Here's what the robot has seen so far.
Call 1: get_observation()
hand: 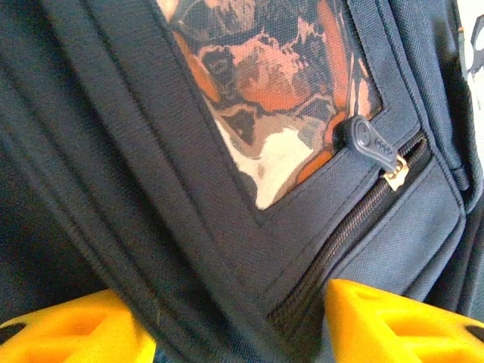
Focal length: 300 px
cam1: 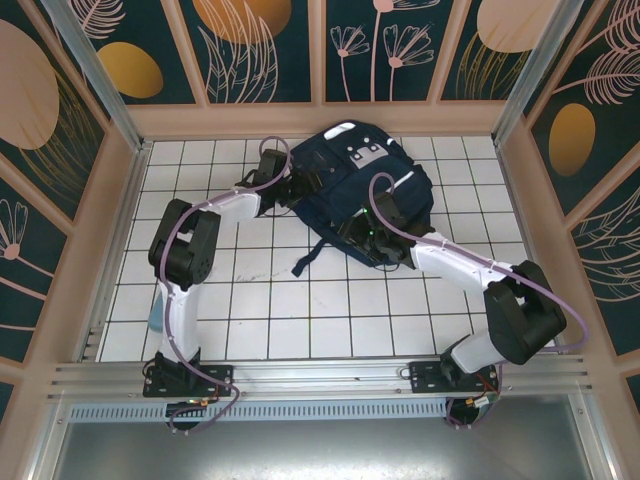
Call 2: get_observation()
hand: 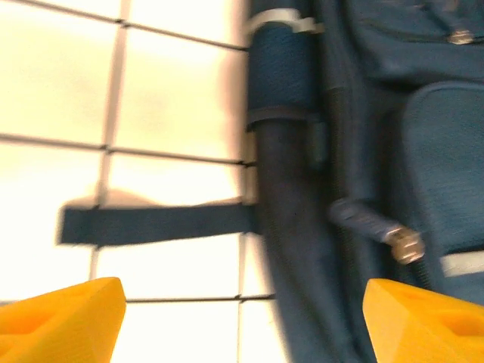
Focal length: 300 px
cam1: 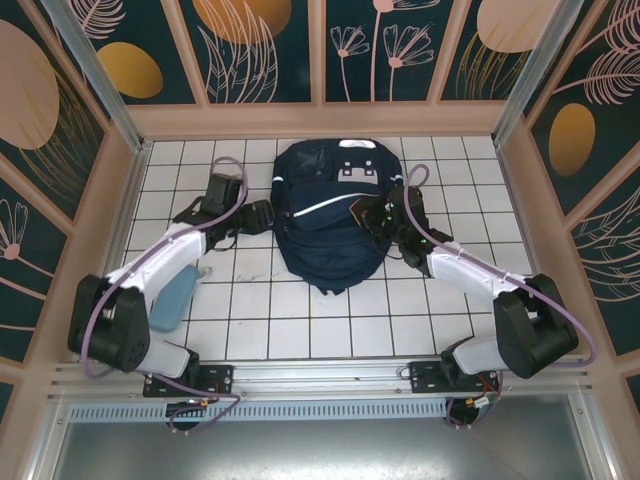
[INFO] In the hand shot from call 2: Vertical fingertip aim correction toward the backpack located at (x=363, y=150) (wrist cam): up
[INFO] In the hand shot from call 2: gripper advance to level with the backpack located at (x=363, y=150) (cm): 8.7
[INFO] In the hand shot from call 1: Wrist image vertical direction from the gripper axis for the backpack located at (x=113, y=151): up
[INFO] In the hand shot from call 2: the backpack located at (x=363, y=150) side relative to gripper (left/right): right
